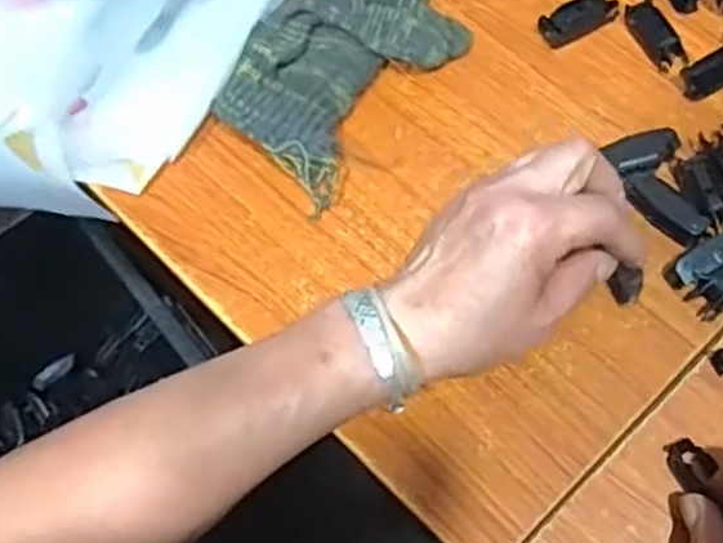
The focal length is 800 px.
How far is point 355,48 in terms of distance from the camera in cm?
47.7

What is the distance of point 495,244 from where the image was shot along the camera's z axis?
0.34m

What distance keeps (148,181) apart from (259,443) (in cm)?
19.3

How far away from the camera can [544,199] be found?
13.68 inches

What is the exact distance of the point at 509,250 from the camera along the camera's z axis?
1.121 ft

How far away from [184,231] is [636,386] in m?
0.26

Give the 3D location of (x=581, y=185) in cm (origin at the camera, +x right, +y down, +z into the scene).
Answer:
(10.5, -4.1, 36.9)

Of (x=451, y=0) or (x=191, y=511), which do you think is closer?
(x=191, y=511)

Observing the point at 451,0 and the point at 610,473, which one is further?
the point at 451,0

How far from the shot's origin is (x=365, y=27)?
1.551 ft

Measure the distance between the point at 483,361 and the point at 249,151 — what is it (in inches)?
7.87

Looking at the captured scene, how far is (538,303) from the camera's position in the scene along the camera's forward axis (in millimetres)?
355

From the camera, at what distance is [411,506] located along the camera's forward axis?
378 mm

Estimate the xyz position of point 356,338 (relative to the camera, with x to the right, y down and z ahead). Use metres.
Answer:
(0.000, 0.030, 0.356)

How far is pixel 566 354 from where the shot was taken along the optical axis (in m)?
0.40

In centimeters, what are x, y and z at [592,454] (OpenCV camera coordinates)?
(11.3, 9.0, 37.1)

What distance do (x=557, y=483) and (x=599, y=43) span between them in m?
0.26

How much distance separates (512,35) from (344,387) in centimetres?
25.6

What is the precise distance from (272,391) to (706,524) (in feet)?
0.65

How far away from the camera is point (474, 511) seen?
1.219 ft
